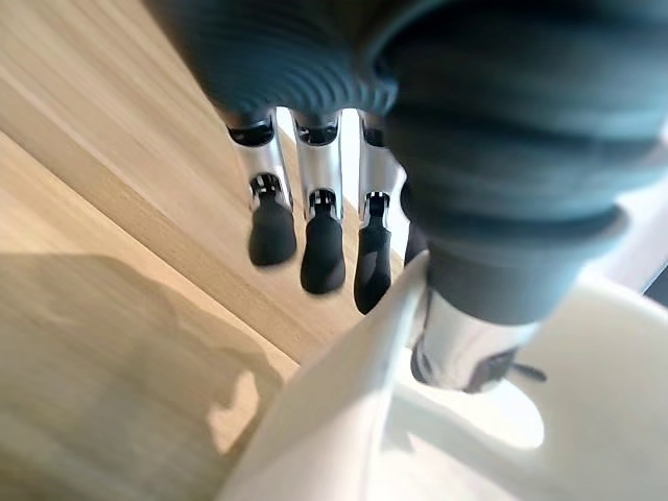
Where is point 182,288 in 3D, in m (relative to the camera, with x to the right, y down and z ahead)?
(-0.049, 0.009, 0.096)

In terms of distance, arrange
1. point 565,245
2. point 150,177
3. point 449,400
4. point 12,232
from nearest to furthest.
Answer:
1. point 565,245
2. point 12,232
3. point 150,177
4. point 449,400

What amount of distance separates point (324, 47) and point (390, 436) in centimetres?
11.2

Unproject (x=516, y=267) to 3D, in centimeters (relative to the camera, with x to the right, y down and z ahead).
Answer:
(2.8, 0.1, 5.0)

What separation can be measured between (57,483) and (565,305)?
0.465ft

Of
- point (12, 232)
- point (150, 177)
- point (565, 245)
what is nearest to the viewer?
point (565, 245)

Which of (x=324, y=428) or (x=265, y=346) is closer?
(x=324, y=428)

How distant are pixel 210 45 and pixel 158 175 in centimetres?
5.8

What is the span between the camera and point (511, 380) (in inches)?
4.95

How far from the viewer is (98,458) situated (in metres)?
0.076

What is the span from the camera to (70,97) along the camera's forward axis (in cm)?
8.7

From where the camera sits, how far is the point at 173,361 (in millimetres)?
90

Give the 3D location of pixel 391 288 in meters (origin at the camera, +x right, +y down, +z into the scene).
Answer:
(0.012, 0.007, 0.076)

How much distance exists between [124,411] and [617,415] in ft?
0.521

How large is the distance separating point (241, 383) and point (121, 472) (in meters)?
0.035

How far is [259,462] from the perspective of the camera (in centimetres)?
7.0

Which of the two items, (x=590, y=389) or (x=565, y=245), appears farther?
(x=590, y=389)

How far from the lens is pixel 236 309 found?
10.8cm

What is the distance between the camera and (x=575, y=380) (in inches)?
4.44

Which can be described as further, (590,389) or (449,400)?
(449,400)

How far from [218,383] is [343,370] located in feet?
0.162

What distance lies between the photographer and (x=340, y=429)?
0.056 m

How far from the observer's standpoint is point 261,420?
9.9cm
